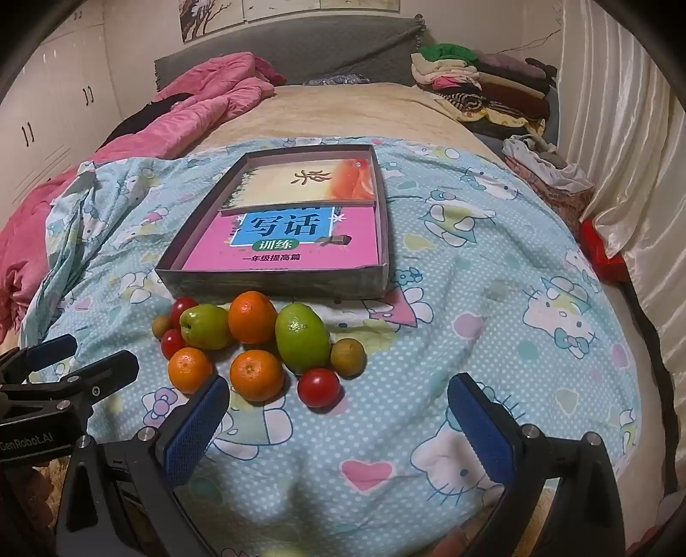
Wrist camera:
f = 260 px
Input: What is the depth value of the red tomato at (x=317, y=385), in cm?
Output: 17.0
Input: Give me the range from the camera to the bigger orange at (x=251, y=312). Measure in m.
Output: 0.191
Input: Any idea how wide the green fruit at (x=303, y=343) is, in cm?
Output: 3.7
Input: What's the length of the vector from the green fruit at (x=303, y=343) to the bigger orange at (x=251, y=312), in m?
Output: 0.047
